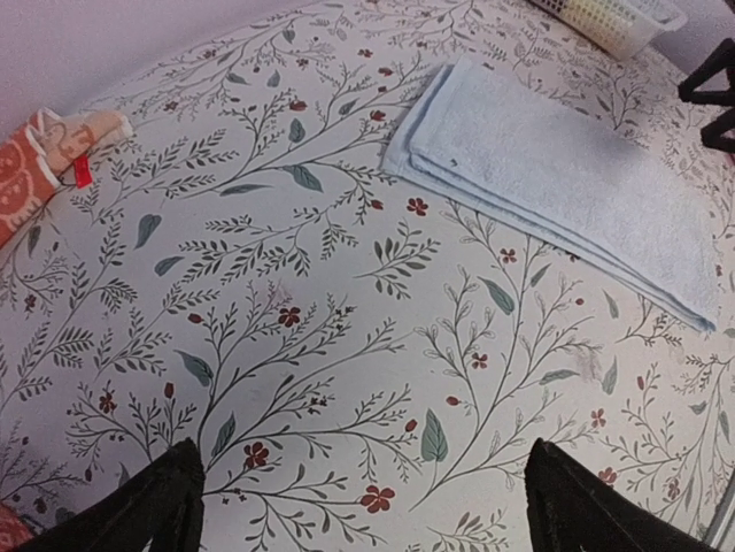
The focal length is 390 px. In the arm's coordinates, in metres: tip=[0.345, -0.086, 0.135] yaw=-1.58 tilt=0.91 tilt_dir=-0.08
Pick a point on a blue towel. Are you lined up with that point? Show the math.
Blue towel: at (484, 143)
Spot straight below the gripper: (345, 459)
Gap right in the picture ≈ 0.123 m
Gap up in the picture ≈ 0.259 m
Picture right, in the arm's axes = (cos(yaw), sin(yaw)) = (cos(-1.58), sin(-1.58)) = (-0.009, -1.000)
Picture up, in the arm's axes = (-sin(yaw), cos(yaw)) = (1.000, -0.009)
Move = gap right × picture right + gap up × picture up = 0.123 × (-0.009, -1.000) + 0.259 × (1.000, -0.009) = (0.258, -0.125) m
Target = tip + move = (0.345, -0.086) + (0.258, -0.125) = (0.603, -0.211) m
Distance to move = √(0.258² + (-0.125)²) = 0.287 m
Lined up (within 0.02 m)? 0.287 ≥ 0.02, so no
